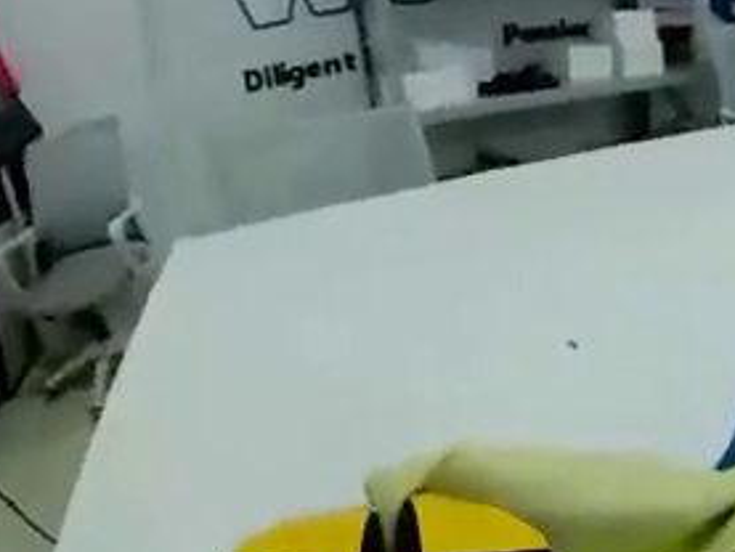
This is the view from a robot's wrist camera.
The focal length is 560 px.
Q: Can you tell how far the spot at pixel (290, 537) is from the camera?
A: ~96 millimeters
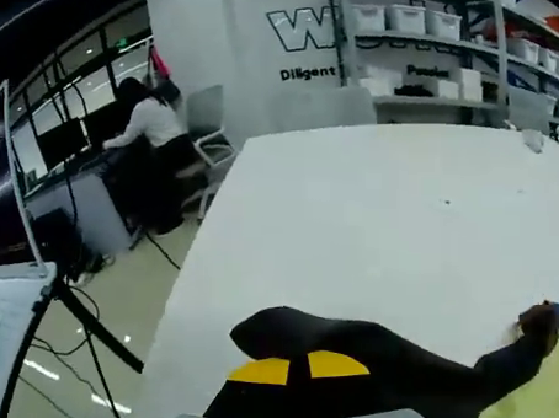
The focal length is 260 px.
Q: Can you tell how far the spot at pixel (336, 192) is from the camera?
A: ~517 millimeters
